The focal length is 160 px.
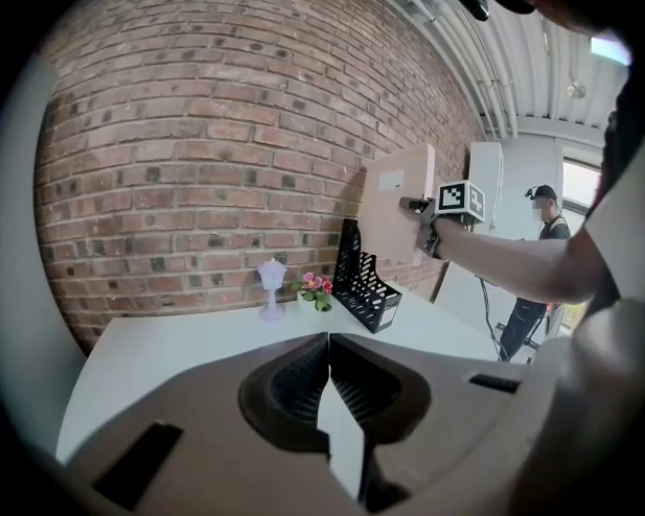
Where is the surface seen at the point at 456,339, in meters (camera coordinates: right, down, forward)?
(0.466, 0.288, 0.413)

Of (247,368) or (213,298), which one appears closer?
(247,368)

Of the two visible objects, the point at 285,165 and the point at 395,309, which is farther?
the point at 395,309

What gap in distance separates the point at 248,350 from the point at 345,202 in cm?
54.4

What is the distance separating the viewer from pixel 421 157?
32.1 centimetres

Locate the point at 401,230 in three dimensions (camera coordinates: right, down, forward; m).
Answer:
(0.206, -0.072, 0.380)

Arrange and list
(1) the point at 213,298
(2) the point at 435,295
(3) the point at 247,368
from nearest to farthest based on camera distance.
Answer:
(3) the point at 247,368 < (1) the point at 213,298 < (2) the point at 435,295

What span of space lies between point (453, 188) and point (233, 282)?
1.946 ft

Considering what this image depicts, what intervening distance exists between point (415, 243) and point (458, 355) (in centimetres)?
39.2

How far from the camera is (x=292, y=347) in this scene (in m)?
0.078

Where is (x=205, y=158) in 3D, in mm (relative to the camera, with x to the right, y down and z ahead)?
(-289, -246, 299)

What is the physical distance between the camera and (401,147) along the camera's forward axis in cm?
58.0

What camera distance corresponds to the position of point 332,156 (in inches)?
18.01

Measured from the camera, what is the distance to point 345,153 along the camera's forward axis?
473 mm

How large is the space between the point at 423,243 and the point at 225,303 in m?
0.574

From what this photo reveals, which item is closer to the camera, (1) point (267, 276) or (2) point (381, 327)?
(1) point (267, 276)

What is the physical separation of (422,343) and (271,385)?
0.540 metres

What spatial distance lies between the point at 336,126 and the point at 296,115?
0.136 meters

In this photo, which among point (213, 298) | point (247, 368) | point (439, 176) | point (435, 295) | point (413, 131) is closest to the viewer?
point (247, 368)

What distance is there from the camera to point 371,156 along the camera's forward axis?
52.4 cm

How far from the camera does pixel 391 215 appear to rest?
0.411m

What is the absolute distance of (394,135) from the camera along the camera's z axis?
1.769 ft

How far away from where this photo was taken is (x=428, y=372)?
49mm
